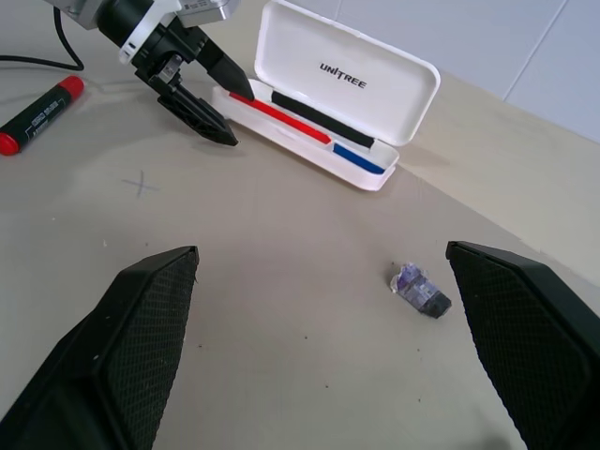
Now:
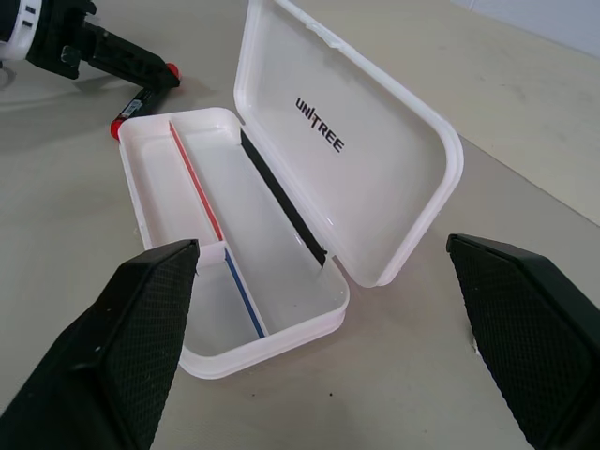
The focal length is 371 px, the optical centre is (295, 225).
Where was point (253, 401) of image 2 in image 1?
[249, 358]
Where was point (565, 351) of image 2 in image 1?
on the gripper
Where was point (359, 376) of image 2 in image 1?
[319, 324]
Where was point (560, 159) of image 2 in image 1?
[420, 145]
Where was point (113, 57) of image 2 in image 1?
moved
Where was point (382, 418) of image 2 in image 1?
[341, 348]
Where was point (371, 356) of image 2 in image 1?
[324, 308]
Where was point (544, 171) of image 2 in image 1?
[412, 155]
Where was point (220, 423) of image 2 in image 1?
[229, 378]
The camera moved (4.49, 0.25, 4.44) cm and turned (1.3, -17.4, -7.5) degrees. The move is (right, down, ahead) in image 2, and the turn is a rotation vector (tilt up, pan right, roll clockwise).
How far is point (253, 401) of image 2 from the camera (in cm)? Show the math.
In image 1: (249, 358)
Lens distortion: small
Without the rotation = (249, 358) rotated by (-1.3, 17.4, 7.5) degrees = (344, 368)
Shift in x = 344 - 253 = 91 px
Pixels from centre = 344 - 295 = 49 px
Depth = (focal length * move right - pixels from centre * move ahead) / shift = (371 * 4.49 - 49 * 4.44) / 91 = (1665.79 - 217.56) / 91 = 1448.23 / 91 = 15.9 cm
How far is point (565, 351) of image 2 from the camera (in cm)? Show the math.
In image 1: it moves with the camera, so can't triangulate
Depth ≈ 6.0 cm
